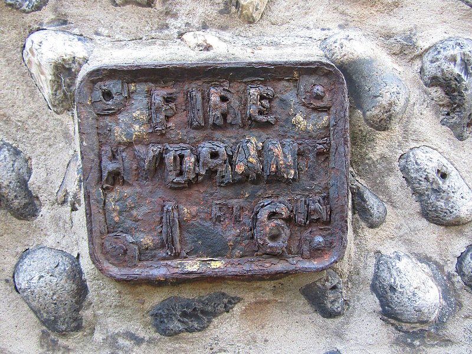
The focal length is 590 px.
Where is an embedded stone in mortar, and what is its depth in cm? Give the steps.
Pixel: (368, 79)
Edges: (336, 34), (399, 123)
Size in pixels = sqrt((399 - 336)^2 + (123 - 34)^2) = 109 px
True size ≈ 9.0 cm
Distance from the camera = focal length * true size / size in pixels = 590 * 9.0 / 109 = 48.7 cm
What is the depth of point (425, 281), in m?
0.48
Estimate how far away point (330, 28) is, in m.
0.51
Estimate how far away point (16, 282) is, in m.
0.48
